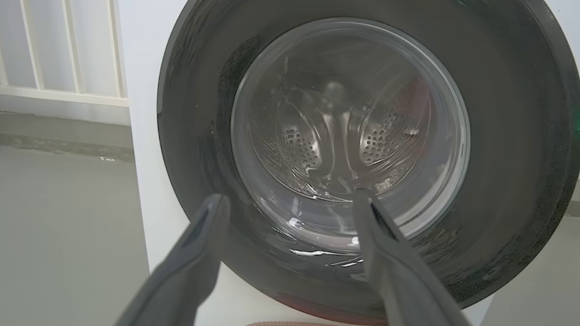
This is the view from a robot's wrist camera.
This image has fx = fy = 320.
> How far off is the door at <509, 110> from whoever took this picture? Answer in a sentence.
Along the camera's viewing axis, the door at <509, 110> is 33.1 cm out.
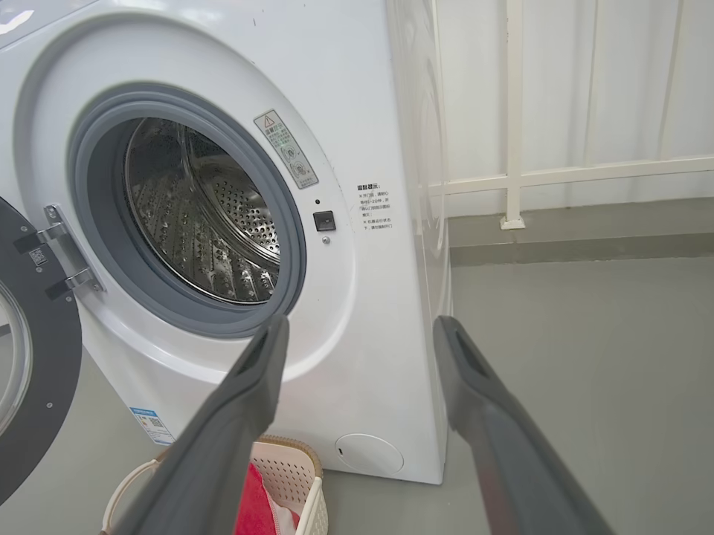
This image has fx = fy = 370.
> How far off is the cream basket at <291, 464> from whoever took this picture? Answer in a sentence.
Along the camera's viewing axis, the cream basket at <291, 464> is 52.1 cm out.
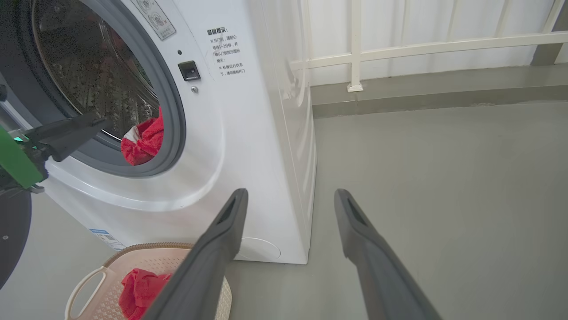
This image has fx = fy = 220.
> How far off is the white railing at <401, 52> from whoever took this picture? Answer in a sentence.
Along the camera's viewing axis, the white railing at <401, 52> is 90.9 cm out.
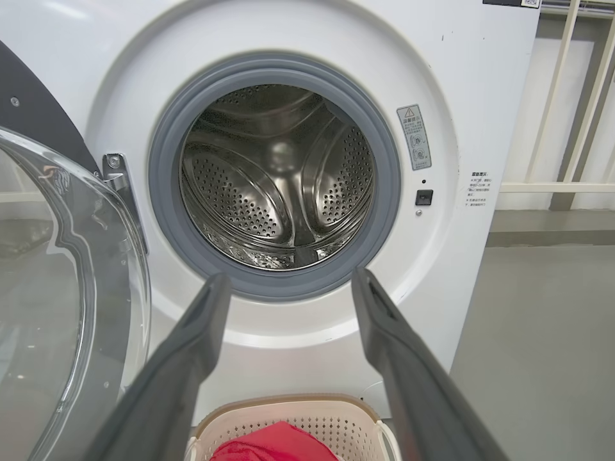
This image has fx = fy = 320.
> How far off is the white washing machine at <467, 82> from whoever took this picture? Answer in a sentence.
Along the camera's viewing axis, the white washing machine at <467, 82> is 34.0 cm out.
